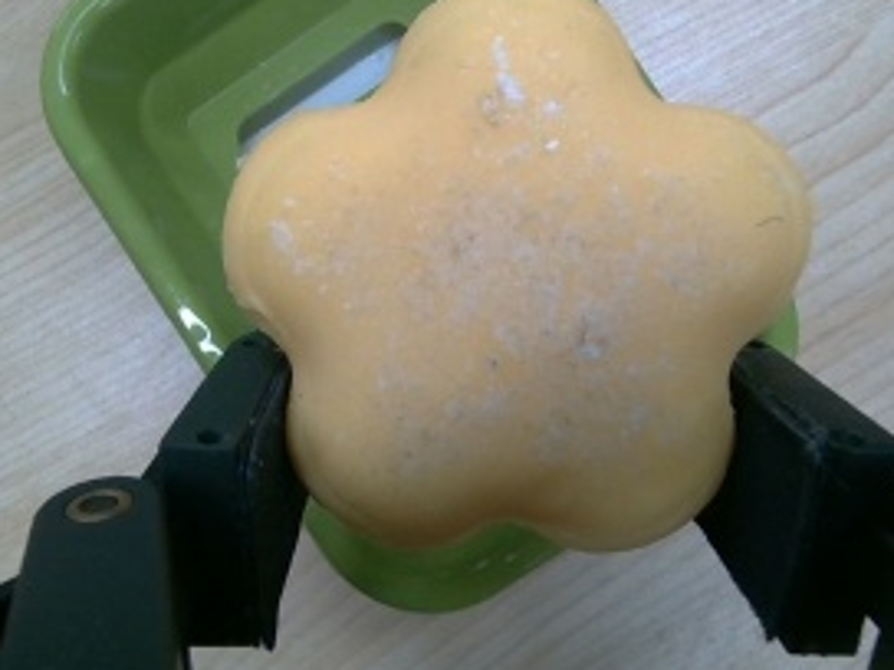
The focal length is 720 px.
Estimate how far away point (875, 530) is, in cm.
7.1
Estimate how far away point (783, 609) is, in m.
0.075
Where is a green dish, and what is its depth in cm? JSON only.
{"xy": [192, 54], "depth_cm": 14.7}
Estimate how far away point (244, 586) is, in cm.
7.3
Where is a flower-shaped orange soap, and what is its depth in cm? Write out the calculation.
Pixel: (514, 234)
Opposite edges: (336, 511), (657, 99)
Size in pixels = √((657 − 336)² + (511 − 99)²) = 522 px
Real size ≈ 5.5 cm
Depth = focal length × real size / size in pixels = 720 × 5.5 / 522 = 7.6 cm
